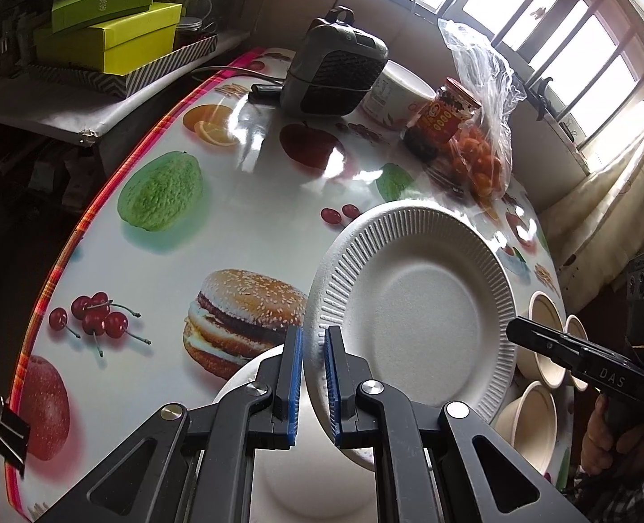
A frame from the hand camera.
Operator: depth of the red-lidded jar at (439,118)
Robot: around 33.4 cm
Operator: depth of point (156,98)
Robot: around 30.7 cm
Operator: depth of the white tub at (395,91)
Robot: around 34.2 cm
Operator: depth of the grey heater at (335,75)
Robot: around 26.2 cm
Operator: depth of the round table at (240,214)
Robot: around 22.2 cm
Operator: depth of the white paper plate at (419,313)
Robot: around 16.1 cm
